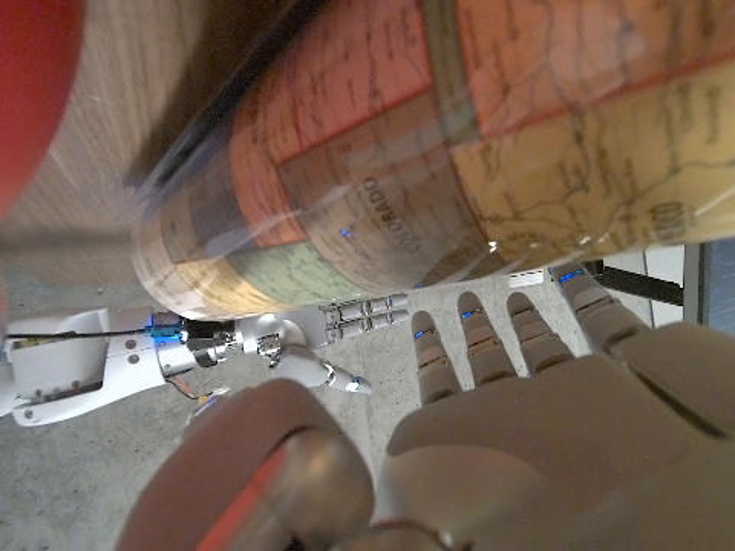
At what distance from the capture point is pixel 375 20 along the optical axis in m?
0.079

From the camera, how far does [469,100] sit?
0.216ft

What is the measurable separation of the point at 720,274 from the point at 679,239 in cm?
57.6

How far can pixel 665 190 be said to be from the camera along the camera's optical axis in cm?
5.5

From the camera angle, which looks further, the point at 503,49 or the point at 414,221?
the point at 414,221

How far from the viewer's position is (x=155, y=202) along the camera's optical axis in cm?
22.3

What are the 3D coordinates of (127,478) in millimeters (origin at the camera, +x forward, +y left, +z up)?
(689, 435, -348)

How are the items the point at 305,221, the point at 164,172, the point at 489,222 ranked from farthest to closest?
the point at 164,172 → the point at 305,221 → the point at 489,222

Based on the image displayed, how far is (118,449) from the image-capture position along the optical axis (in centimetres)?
68.8

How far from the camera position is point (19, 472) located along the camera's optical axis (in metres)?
0.634

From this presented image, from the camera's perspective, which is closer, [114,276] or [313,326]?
[313,326]

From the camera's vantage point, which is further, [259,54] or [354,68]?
[259,54]

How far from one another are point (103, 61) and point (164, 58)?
23 mm

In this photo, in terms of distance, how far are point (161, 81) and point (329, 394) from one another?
0.788 meters

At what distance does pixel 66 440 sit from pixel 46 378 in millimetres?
357

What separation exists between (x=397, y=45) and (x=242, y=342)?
0.434 m

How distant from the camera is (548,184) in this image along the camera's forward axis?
64mm

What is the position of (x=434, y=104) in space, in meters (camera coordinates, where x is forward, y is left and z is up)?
(0.071, -0.014, 0.033)

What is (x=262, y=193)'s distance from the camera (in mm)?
124

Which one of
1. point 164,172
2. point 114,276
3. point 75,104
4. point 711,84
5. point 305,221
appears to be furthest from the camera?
point 114,276

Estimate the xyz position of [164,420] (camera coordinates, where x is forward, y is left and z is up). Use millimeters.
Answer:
(723, 389, -263)

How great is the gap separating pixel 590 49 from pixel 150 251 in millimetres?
244

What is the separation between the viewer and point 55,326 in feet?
1.395
